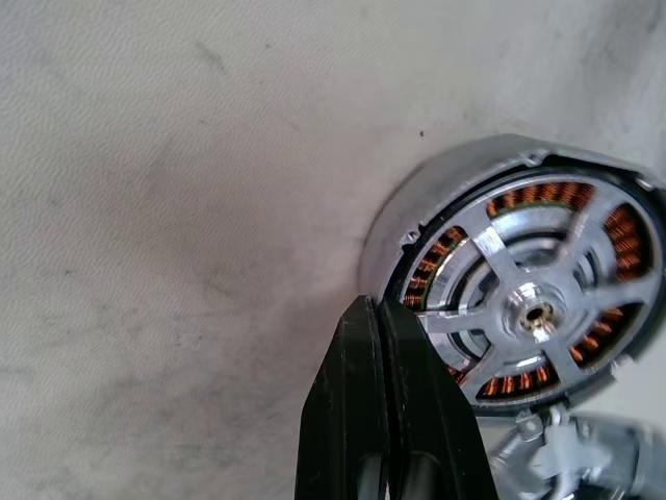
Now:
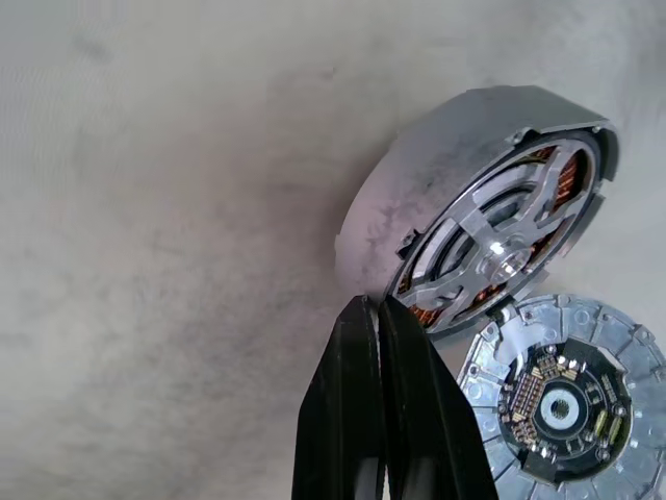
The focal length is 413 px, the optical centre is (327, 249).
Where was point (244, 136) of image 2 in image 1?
[359, 145]
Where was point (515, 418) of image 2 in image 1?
out of view
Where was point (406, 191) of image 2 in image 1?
moved
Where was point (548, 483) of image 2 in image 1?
out of view
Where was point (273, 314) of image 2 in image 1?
hidden
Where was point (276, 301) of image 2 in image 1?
hidden
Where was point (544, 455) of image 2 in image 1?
out of view
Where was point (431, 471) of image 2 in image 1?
on the gripper
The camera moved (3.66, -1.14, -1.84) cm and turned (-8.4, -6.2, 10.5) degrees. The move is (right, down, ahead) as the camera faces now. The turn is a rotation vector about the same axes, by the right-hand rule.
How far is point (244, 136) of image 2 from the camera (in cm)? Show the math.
Same point in image 1: (359, 145)
Lens distortion: small
With the camera's turn undone = (359, 145) rotated by (8.4, 6.2, -10.5) degrees = (380, 67)
Parallax in x = 380 − 244 = 136 px
Pixels from centre = 380 − 327 = 53 px
Depth = (focal length × move right − pixels from centre × move ahead) / parallax = (413 × 3.66 − 53 × (-1.84)) / 136 = (1511.58 − (-97.52)) / 136 = 1609.1 / 136 = 11.8 cm
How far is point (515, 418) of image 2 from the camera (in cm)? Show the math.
Same point in image 1: out of view, so can't triangulate
Depth by eye ≈ 13.6 cm
